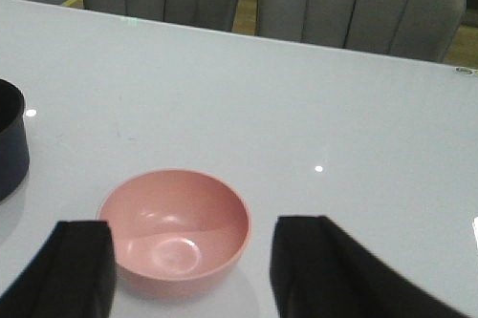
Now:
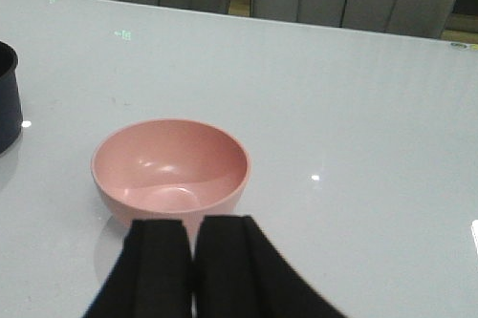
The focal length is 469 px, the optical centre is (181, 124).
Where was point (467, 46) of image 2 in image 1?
[472, 71]
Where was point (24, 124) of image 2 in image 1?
[30, 163]
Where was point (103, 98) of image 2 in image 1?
[108, 132]
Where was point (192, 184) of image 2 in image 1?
[195, 234]
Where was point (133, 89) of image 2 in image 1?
[138, 120]
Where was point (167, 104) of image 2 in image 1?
[171, 139]
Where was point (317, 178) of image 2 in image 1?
hidden
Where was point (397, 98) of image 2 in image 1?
[399, 134]
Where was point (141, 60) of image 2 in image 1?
[145, 87]
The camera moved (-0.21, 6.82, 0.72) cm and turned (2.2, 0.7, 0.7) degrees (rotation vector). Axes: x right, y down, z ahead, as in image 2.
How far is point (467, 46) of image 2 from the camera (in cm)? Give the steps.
Match in image 1: (472, 71)
Lens distortion: small
Corrected for the turn = (472, 71) rotated by (-2.2, -0.7, -0.7) degrees = (463, 86)
Disparity in y = 86 - 46 = 40 px
Pixels from centre = 86 - 124 = -38 px
Depth = (focal length · move down - pixels from centre · move ahead) / disparity = (469 · 6.82 - (-38) · 0.72) / 40 = (3198.58 - (-27.36)) / 40 = 3225.94 / 40 = 80.6 cm
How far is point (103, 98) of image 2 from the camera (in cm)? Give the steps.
Match in image 1: (108, 132)
Lens distortion: small
Corrected for the turn = (108, 132) rotated by (-2.2, -0.7, -0.7) degrees = (102, 151)
Disparity in y = 151 - 98 = 53 px
Pixels from centre = 151 - 124 = 27 px
Depth = (focal length · move down - pixels from centre · move ahead) / disparity = (469 · 6.82 - 27 · 0.72) / 53 = (3198.58 - 19.44) / 53 = 3179.14 / 53 = 60.0 cm
